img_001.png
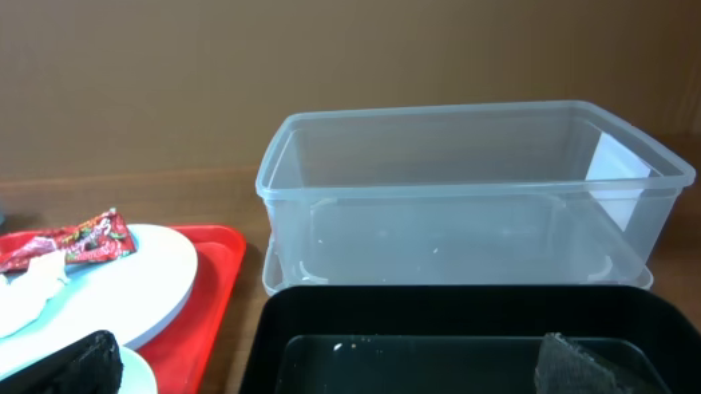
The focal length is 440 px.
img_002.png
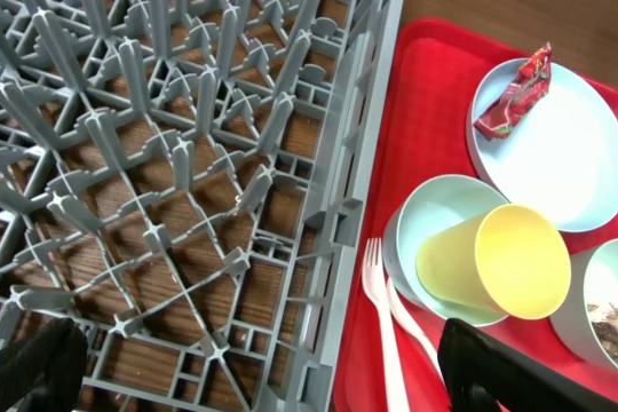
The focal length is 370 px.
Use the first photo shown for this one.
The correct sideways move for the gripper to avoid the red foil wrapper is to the right.
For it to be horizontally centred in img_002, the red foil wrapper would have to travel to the left.
